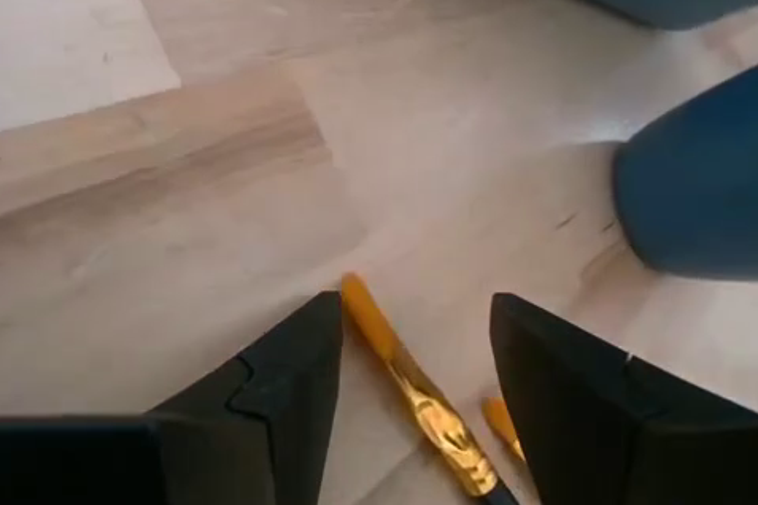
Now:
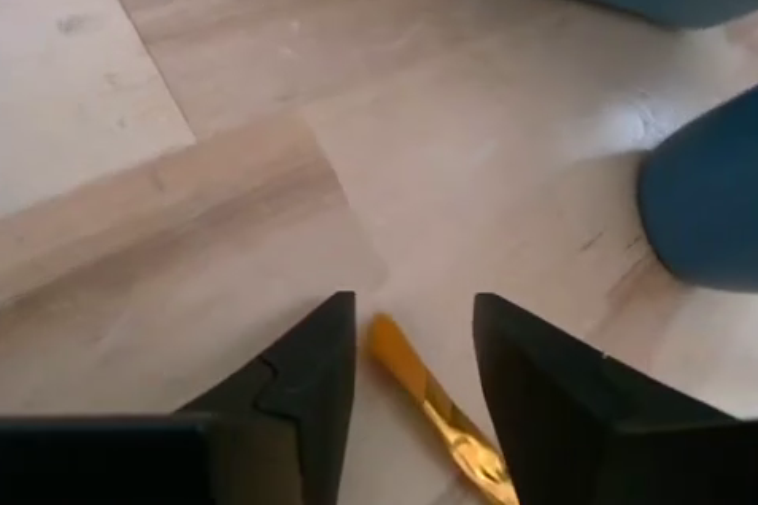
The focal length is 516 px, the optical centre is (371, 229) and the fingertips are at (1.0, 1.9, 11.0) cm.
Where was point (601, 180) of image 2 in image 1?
[577, 167]
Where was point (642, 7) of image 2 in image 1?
[627, 3]
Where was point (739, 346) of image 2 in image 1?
[705, 333]
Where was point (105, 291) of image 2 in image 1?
[83, 221]
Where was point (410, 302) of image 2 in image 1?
[385, 265]
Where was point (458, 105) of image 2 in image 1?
[445, 80]
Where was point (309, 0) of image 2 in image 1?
out of view
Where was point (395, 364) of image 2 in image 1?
[364, 323]
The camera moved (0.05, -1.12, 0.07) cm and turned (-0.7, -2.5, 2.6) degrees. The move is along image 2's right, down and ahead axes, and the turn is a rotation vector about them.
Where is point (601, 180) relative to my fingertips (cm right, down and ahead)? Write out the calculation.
In image 1: (577, 167)
Lens distortion: small
With the camera's turn undone = (577, 167) rotated by (0.7, 2.5, -2.6) degrees = (601, 149)
Disparity in y = 149 − 180 = -31 px
Pixels from centre = 149 − 229 = -80 px
Depth = (focal length × move down − pixels from centre × move ahead) / disparity = (516 × (-1.12) − (-80) × 0.07) / (-31) = (-577.92 − (-5.6)) / (-31) = -572.32 / (-31) = 18.5 cm
Right of the camera = (x − centre x) × depth / focal length = (601 − 371) × 18.5 / 516 = 8.2 cm
Down from the camera = (y − centre y) × depth / focal length = (180 − 229) × 18.5 / 516 = -1.8 cm
From the fingertips = (right, down, depth) − fingertips = (8.2, -1.8, 18.5) − (1.0, 1.9, 11.0) = (7.2, -3.7, 7.5) cm
Between the fingers? no
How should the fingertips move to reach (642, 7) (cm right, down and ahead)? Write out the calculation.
In image 1: (627, 3)
Lens distortion: small
With the camera's turn undone = (627, 3) rotated by (0.7, 2.5, -2.6) degrees = (646, -22)
Disparity in y = -22 − 7 = -29 px
Pixels from centre = -22 − 229 = -251 px
Depth = (focal length × move down − pixels from centre × move ahead) / disparity = (516 × (-1.12) − (-251) × 0.07) / (-29) = (-577.92 − (-17.57)) / (-29) = -560.35 / (-29) = 19.3 cm
Right of the camera ≈ 10.3 cm
Down from the camera ≈ -8.4 cm
From the fingertips = (right, down, depth) − fingertips = (10.3, -8.4, 19.3) − (1.0, 1.9, 11.0) = (9.3, -10.3, 8.3) cm
Between the fingers? no
